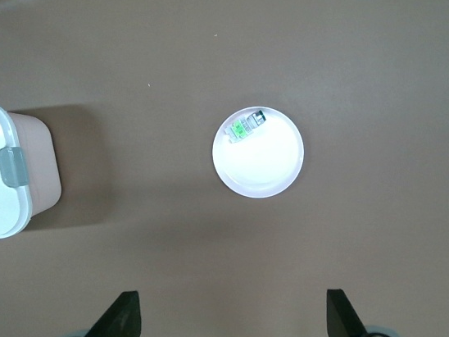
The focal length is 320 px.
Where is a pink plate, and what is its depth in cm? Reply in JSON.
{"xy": [260, 159], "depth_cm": 66.1}
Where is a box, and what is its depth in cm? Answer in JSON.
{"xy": [15, 175], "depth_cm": 52.0}
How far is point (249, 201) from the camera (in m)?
0.68
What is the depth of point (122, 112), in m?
0.66
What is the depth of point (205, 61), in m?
0.64
